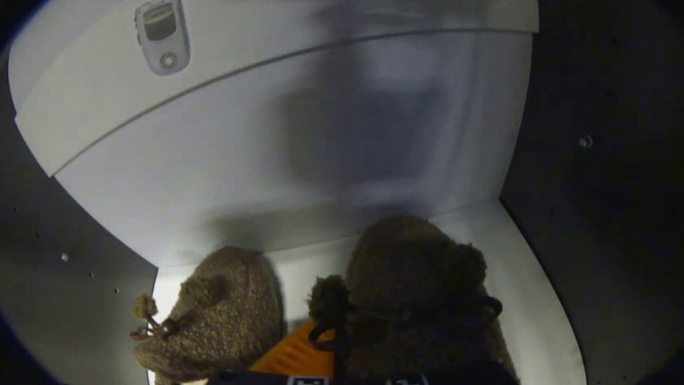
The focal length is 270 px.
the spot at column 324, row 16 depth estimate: 8.7 centimeters
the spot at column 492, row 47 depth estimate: 9.9 centimeters
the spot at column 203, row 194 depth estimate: 16.3 centimeters
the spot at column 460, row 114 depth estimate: 13.2 centimeters
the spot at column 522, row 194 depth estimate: 15.7 centimeters
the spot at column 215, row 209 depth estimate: 17.5 centimeters
